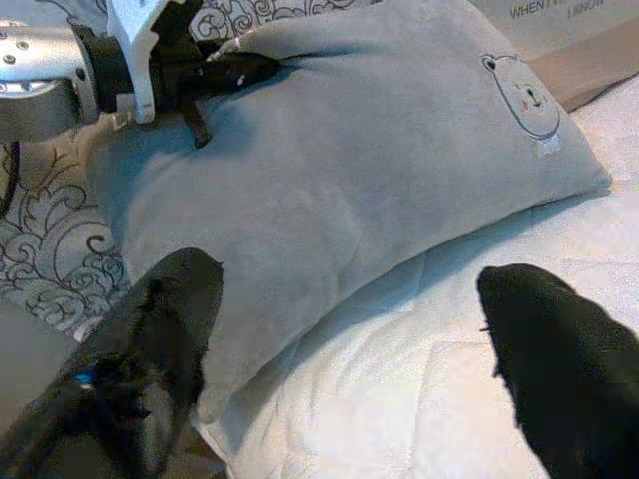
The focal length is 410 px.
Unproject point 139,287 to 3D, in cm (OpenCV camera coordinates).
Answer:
(-3.5, 1.0, 7.6)

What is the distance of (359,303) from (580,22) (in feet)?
1.37

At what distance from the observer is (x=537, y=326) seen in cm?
7.7

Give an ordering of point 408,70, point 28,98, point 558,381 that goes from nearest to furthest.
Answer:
point 558,381, point 28,98, point 408,70

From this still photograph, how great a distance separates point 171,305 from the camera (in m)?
0.07

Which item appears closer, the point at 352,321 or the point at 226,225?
the point at 226,225

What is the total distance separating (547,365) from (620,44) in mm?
590

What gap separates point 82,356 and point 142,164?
26.0 cm

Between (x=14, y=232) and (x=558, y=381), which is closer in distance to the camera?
(x=558, y=381)

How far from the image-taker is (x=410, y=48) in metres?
0.31

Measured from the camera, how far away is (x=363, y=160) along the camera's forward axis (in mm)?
281

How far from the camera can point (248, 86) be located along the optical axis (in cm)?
29.9

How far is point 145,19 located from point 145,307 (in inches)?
8.33

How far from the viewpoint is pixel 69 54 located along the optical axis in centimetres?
23.9

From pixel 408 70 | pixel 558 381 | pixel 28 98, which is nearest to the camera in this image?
pixel 558 381

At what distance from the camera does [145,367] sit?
0.206 ft

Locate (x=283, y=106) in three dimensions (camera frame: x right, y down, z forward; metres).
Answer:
(-0.027, -0.093, 0.289)

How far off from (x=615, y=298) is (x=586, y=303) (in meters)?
0.25

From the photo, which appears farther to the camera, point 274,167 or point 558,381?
point 274,167

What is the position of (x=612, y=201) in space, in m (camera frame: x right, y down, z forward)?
(0.255, -0.030, 0.351)

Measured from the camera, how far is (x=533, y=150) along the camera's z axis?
1.042 ft

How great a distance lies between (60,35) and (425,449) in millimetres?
329

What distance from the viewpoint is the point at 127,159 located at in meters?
0.30
